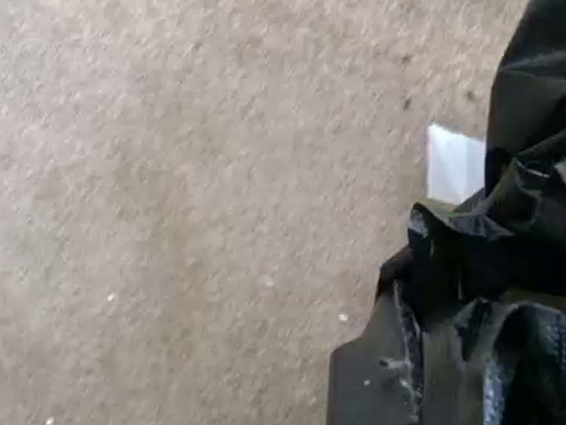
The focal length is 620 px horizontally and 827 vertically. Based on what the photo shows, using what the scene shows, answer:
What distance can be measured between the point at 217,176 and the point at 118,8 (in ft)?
0.40

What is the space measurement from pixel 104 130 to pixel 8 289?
0.10 m

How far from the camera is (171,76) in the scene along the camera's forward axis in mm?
441

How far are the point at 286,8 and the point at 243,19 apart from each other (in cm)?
3.5

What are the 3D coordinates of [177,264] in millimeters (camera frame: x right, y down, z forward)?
(-63, 24, 385)

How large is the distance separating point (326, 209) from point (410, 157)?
0.07m

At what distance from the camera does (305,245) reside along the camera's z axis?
0.40m

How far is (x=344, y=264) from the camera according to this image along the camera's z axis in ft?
1.31

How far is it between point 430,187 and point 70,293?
0.24 metres

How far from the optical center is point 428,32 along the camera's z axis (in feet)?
1.63

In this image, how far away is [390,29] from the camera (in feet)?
1.61

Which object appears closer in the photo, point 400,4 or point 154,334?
point 154,334

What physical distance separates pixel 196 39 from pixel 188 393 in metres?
0.20

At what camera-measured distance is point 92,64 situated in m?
0.43

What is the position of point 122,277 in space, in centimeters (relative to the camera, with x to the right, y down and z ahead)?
(-9.3, 2.9, 37.7)

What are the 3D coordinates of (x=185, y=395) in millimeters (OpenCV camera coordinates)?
(-54, 78, 353)

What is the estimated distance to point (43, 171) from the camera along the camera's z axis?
15.69 inches

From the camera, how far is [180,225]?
0.40 metres

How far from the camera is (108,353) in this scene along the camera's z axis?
14.08 inches
